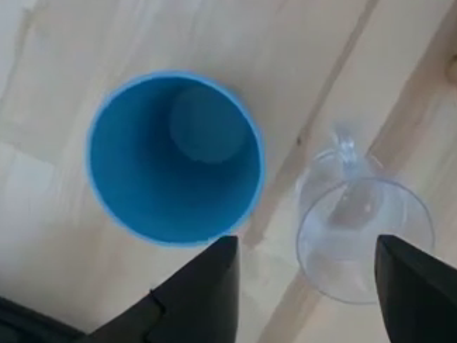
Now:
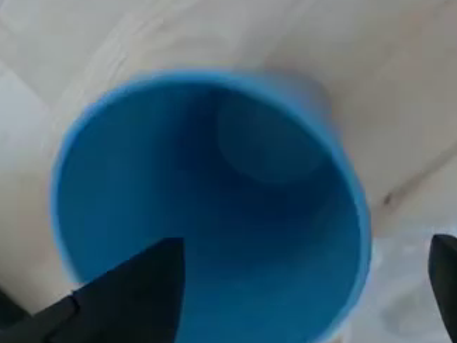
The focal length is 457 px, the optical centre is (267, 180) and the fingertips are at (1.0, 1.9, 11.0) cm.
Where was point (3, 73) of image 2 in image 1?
[15, 156]
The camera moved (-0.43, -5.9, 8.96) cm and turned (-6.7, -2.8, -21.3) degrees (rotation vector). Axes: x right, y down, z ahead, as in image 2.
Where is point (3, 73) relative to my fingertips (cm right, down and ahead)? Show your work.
Same point in image 1: (15, 156)
Lens distortion: small
Without the rotation = (15, 156) rotated by (6.7, 2.8, 21.3) degrees = (73, 18)
Shift in x = 73 - 3 = 70 px
Pixels from centre = 73 - 267 = -194 px
Depth = (focal length · move right - pixels from centre · move ahead) / shift = (457 · (-0.43) - (-194) · 8.96) / 70 = (-196.51 - (-1738.24)) / 70 = 1541.73 / 70 = 22.0 cm
Right of the camera ≈ -12.9 cm
Down from the camera ≈ -5.2 cm
Offset = (right, down, depth) - fingertips = (-12.9, -5.2, 22.0) - (1.0, 1.9, 11.0) = (-13.9, -7.1, 11.0) cm
Between the fingers? no
